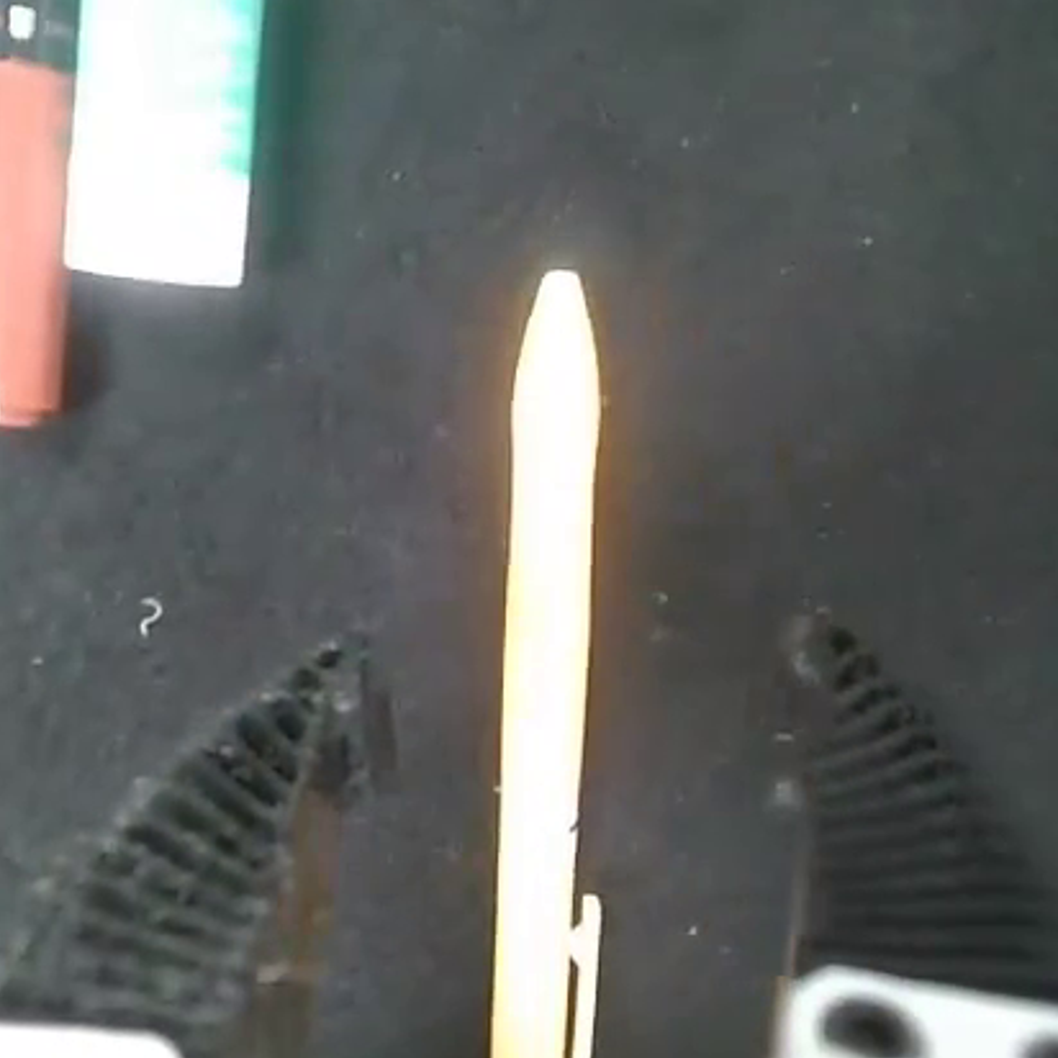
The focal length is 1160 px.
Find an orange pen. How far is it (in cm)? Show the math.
Location: (548, 681)
Edges: (500, 703), (585, 706)
Span in the image = sqrt((585 - 500)**2 + (706 - 703)**2) = 85 px
Physical span ~ 1.2 cm
Depth = focal length * physical span / span in the image = 1160 * 1.2 / 85 = 16.4 cm
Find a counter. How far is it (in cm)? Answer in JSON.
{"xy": [1018, 294], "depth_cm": 15.8}
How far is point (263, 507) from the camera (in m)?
0.151
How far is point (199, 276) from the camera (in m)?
0.129
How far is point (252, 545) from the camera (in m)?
0.152
